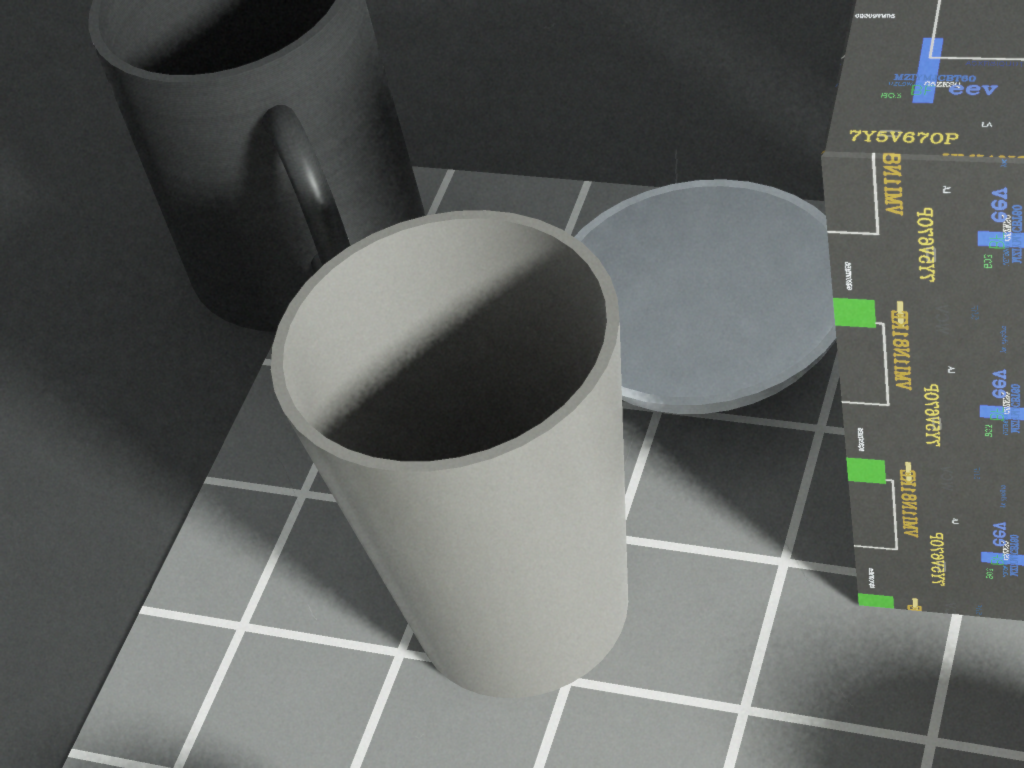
Can you tell how far the bowl at (x=715, y=292) is from the camera?
=> 64 centimeters from the camera.
Can you tell how far pixel (x=647, y=134) is from the camera?
=> 70 centimeters from the camera.
Can you tell how far the mug at (x=258, y=136) is from the camera?
=> 61 centimeters from the camera.
Can you tell how far pixel (x=266, y=513) is from the camera?
=> 62 centimeters from the camera.
Can you tell how far the cup at (x=460, y=382) is from the camera?
=> 56 centimeters from the camera.
